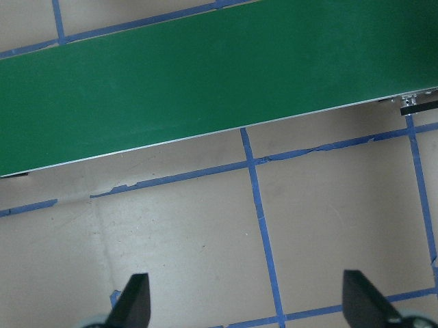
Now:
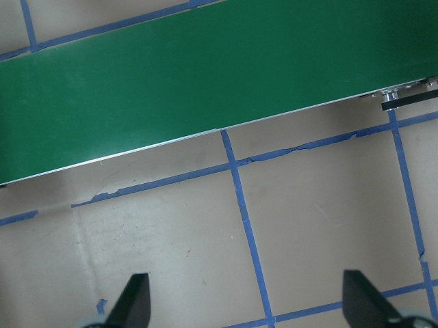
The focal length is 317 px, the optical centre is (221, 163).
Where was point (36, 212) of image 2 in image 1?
[56, 201]
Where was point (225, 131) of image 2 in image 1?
[245, 130]
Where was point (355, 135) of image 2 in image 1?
[372, 139]
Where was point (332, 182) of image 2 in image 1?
[348, 184]
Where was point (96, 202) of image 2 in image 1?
[115, 194]
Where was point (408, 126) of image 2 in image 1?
[425, 132]
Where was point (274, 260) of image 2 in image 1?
[287, 258]
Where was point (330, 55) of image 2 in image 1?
[354, 59]
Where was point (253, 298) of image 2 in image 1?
[265, 296]
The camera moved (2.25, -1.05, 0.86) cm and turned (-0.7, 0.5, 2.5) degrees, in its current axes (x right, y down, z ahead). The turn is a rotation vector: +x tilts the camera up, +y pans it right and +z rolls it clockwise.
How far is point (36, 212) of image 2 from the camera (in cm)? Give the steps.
Same point in image 1: (56, 201)
Lens distortion: small
With the camera's turn undone = (56, 201) rotated by (0.7, -0.5, -2.5) degrees = (54, 204)
Parallax in x = 54 - 36 = 18 px
Pixels from centre = 54 - 221 = -167 px
Depth = (focal length × move right - pixels from centre × move ahead) / parallax = (317 × 2.25 - (-167) × 0.86) / 18 = (713.25 - (-143.62)) / 18 = 856.87 / 18 = 47.6 cm
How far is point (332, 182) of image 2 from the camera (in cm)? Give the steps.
Same point in image 1: (348, 184)
Lens distortion: small
With the camera's turn undone = (348, 184) rotated by (0.7, -0.5, -2.5) degrees = (345, 175)
Parallax in x = 345 - 332 = 13 px
Pixels from centre = 345 - 221 = 124 px
Depth = (focal length × move right - pixels from centre × move ahead) / parallax = (317 × 2.25 - 124 × 0.86) / 13 = (713.25 - 106.64) / 13 = 606.61 / 13 = 46.7 cm
